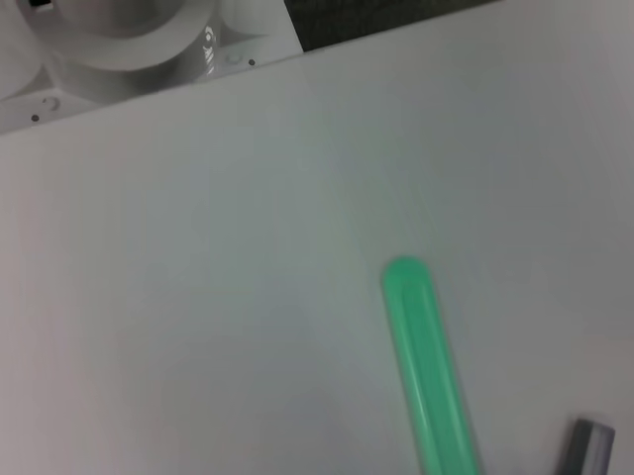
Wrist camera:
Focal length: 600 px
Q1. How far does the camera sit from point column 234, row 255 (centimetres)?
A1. 18.9 centimetres.

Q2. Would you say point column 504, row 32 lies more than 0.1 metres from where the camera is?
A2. Yes.

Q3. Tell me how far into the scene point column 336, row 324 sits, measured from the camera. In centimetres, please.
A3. 19.2 centimetres.

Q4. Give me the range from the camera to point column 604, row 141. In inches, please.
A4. 8.9 inches.

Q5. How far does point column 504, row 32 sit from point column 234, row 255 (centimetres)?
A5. 13.1 centimetres.

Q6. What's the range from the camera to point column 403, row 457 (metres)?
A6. 0.188 metres.

